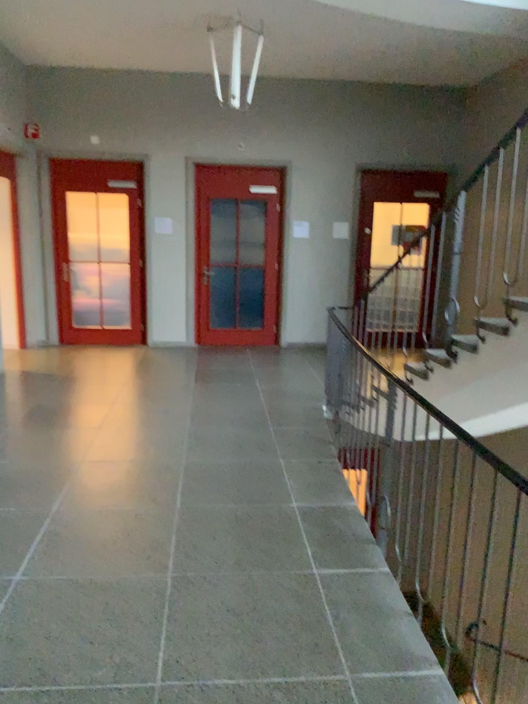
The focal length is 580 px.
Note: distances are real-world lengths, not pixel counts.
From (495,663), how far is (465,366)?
213 cm

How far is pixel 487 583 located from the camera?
1827 millimetres

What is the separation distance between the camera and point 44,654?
2.16m

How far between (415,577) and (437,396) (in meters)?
1.75

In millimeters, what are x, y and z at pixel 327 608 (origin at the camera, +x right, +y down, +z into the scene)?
(274, 1120, 2484)

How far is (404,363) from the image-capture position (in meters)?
4.02

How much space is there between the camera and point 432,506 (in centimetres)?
231

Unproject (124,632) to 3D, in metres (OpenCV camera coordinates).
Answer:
(-0.55, 1.13, 2.29)

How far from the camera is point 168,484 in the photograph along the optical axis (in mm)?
3594

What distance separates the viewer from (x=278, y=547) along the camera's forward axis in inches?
116

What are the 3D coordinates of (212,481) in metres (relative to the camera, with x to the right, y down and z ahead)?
(-0.32, 0.86, 3.65)

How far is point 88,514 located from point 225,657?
52.2 inches

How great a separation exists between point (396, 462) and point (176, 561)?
1.15m

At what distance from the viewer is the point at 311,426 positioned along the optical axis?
4.67m

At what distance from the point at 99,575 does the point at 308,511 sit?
47.4 inches

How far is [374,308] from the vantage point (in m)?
4.73

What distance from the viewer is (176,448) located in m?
4.14

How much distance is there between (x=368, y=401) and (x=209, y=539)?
3.68ft
